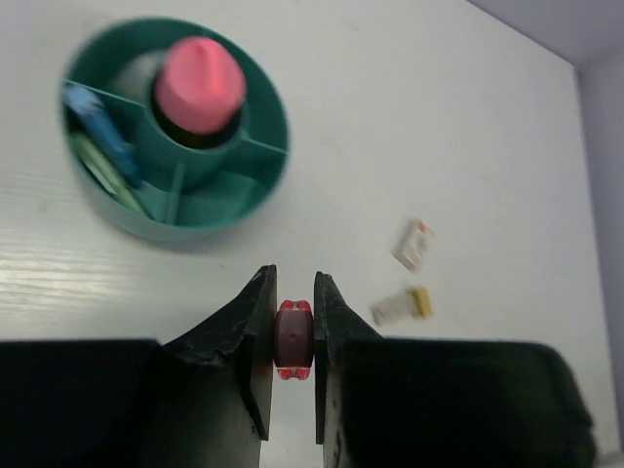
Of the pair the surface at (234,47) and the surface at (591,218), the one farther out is the surface at (591,218).
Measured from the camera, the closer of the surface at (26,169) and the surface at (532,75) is the surface at (26,169).
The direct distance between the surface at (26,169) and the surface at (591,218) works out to 82.3 cm.
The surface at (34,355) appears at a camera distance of 3.2 cm.
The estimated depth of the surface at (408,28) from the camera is 52.9 cm.
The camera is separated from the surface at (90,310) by 28.9 cm.
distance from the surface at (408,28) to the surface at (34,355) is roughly 60.1 cm
